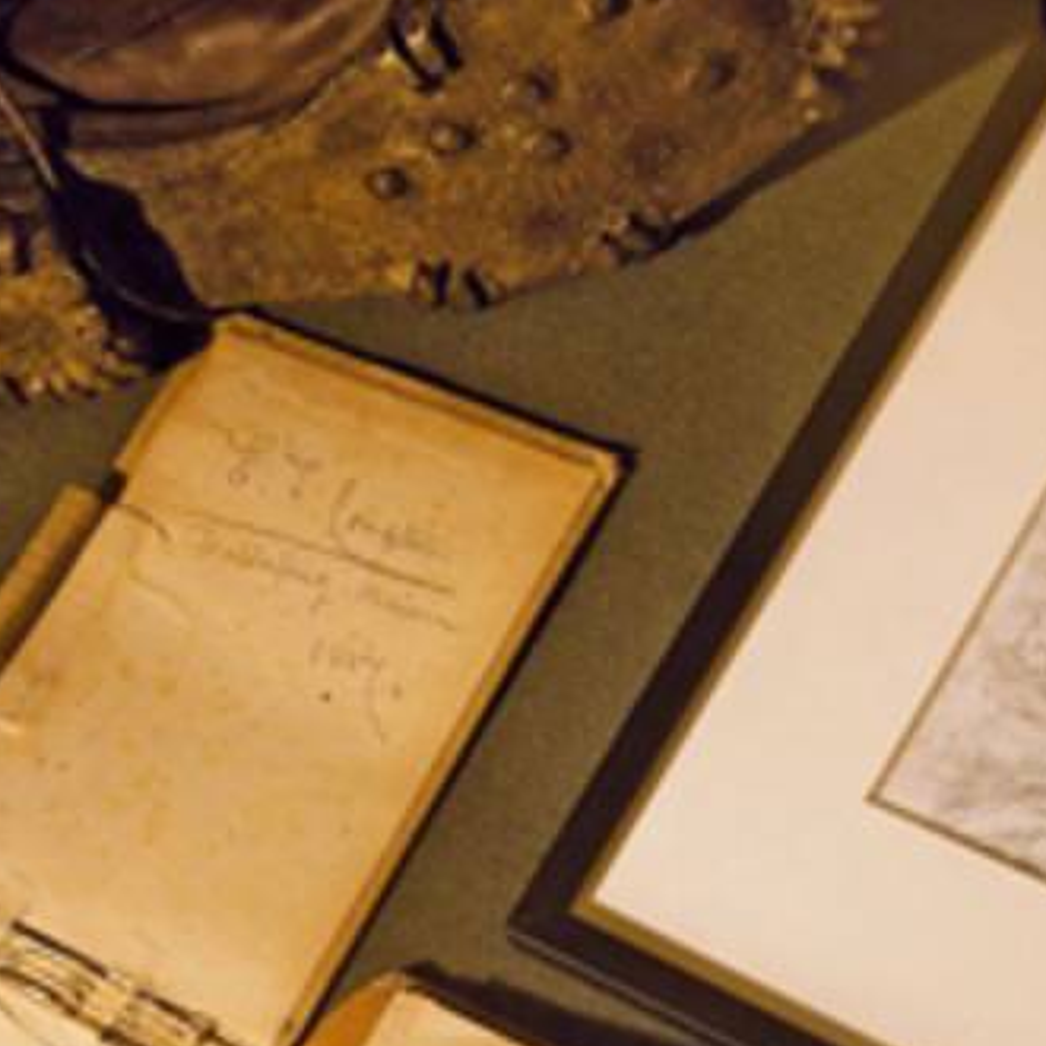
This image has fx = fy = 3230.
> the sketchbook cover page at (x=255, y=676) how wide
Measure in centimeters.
10.6 cm
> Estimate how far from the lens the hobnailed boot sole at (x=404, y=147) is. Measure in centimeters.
75.8 cm
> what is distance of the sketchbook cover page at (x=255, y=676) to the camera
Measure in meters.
0.806 m
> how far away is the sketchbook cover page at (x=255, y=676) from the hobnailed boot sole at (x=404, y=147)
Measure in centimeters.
13.9 cm
